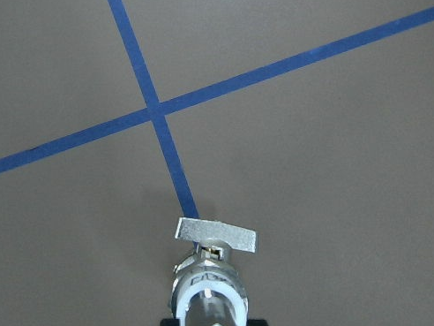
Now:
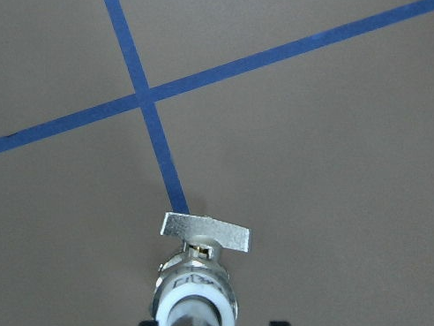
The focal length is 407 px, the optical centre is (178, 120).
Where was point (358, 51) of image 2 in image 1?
[353, 64]
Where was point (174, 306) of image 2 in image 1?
[192, 302]
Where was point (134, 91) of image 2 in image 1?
[146, 105]
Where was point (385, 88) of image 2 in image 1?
[378, 98]
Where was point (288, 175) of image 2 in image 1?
[291, 181]
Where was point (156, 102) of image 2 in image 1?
[166, 116]
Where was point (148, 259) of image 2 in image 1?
[163, 261]
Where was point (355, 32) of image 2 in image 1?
[349, 46]
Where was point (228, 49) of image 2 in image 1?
[232, 64]
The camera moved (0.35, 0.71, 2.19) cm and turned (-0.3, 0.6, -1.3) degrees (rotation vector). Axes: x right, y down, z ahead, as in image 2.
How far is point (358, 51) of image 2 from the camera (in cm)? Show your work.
Same point in image 1: (353, 64)
Lens distortion: small
Corrected for the turn = (353, 64) rotated by (0.3, -0.6, 1.3) degrees = (349, 66)
Shift in y = 66 - 51 = 15 px
Pixels from centre = 66 - 120 = -54 px
Depth = (focal length · move down - pixels from centre · move ahead) / shift = (407 · 0.71 - (-54) · 2.19) / 15 = (288.97 - (-118.26)) / 15 = 407.23 / 15 = 27.1 cm
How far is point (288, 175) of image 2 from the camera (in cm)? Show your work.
Same point in image 1: (291, 181)
Lens distortion: small
Corrected for the turn = (291, 181) rotated by (0.3, -0.6, 1.3) degrees = (285, 181)
Shift in y = 181 - 175 = 6 px, too small to triangulate
Depth by eye ≈ 26.8 cm
